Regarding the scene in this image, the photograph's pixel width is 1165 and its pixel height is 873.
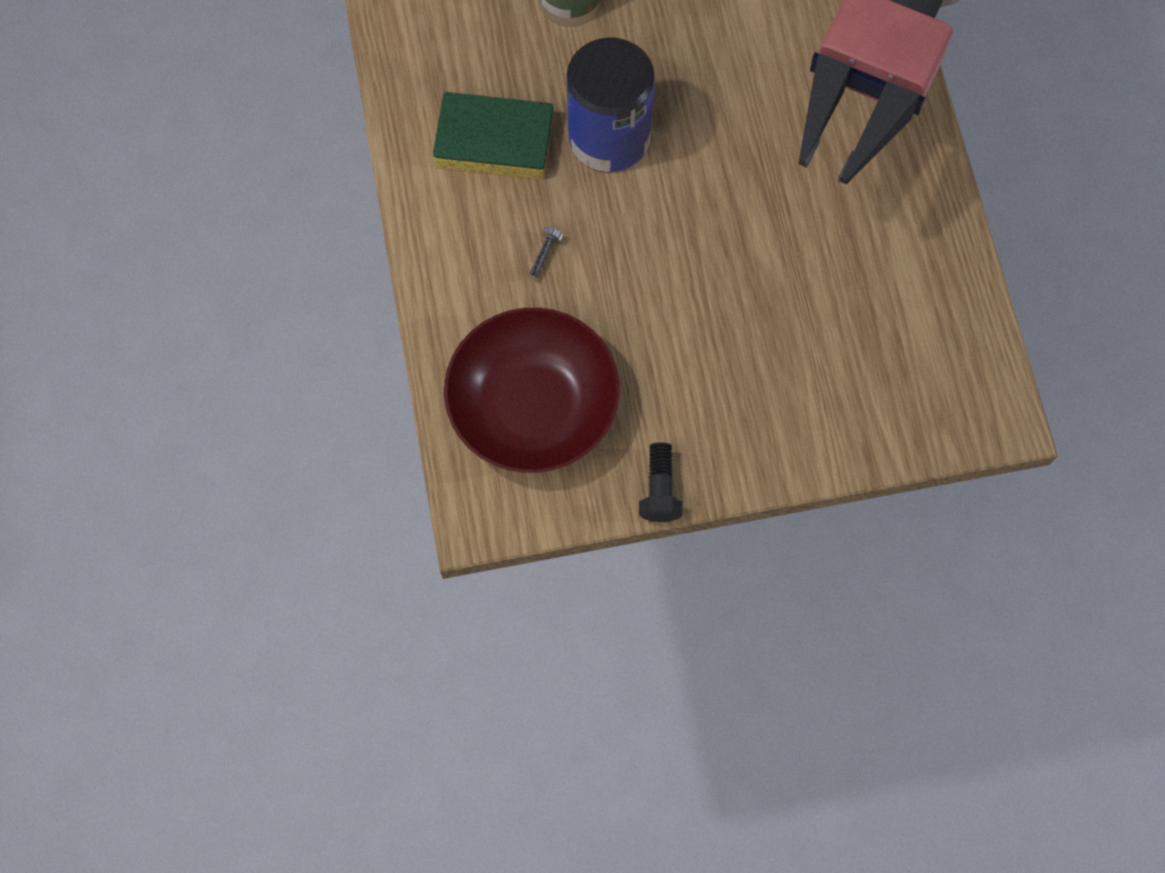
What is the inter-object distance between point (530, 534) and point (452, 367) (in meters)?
0.155

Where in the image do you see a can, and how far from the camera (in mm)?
(610, 104), 1301 mm

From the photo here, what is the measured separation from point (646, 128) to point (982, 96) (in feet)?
3.700

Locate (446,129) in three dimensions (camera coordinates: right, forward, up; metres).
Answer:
(-0.121, 1.390, 0.273)

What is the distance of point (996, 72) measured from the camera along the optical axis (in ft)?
7.655

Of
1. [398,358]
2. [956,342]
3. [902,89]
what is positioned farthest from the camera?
[398,358]

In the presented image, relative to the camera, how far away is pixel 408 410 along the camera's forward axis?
7.140 ft

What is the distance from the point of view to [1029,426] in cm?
132.6

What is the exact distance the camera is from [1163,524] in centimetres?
211.7

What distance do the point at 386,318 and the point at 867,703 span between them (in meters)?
0.849

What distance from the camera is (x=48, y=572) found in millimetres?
2109

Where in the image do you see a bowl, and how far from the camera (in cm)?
(531,390), 133.6 cm

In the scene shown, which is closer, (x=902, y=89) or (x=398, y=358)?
(x=902, y=89)

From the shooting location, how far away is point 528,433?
132.4 centimetres

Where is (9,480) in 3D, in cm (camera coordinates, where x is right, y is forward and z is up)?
(-78.8, 215.0, -6.1)

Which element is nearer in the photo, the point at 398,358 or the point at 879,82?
the point at 879,82

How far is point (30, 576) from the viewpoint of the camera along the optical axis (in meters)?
2.108

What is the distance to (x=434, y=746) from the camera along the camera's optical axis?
80.06 inches

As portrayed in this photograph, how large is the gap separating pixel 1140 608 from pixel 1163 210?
0.594 m
